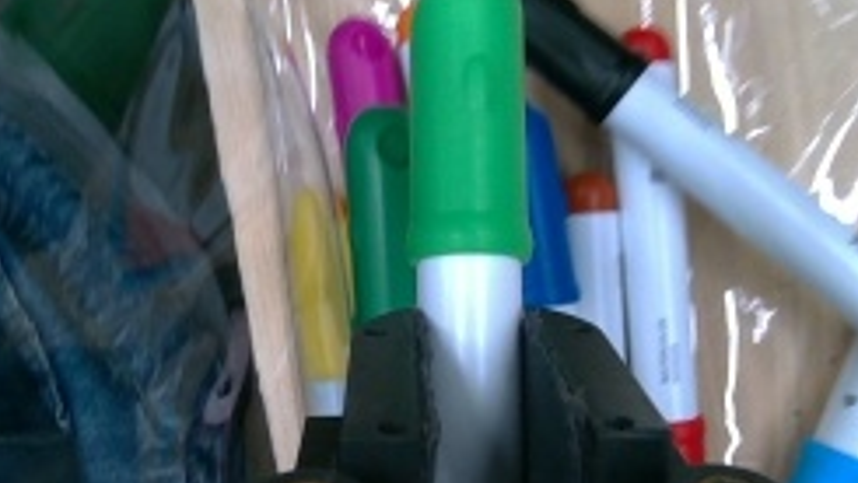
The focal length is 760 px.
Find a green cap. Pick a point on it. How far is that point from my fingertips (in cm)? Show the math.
Where the fingertips would meet: at (465, 362), depth ≈ 11.2 cm
Green cap: at (471, 92), depth ≈ 11.3 cm
Ahead = object depth − fingertip depth = 11.3 − 11.2 = 0.1 cm
Right of the fingertips ≈ 0.1 cm
Down from the fingertips ≈ -4.0 cm
Straight-line distance = √(ahead² + right² + down²) = √(0.1² + 0.1² + (-4.0)²) = 4.0 cm
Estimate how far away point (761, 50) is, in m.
0.178
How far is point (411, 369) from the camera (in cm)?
9.0
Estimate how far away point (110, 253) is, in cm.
24.8
